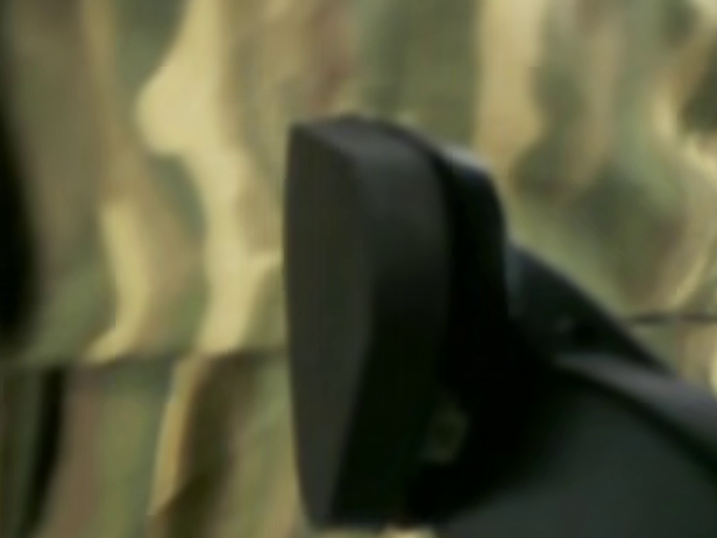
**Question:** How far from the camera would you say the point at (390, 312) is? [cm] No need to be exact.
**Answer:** 9

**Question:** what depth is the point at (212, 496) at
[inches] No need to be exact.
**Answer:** 8

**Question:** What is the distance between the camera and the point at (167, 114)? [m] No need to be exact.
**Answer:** 0.17

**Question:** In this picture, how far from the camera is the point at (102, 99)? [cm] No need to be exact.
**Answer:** 16

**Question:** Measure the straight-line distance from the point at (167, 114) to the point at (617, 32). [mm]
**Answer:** 121

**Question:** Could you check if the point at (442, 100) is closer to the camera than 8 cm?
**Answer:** no

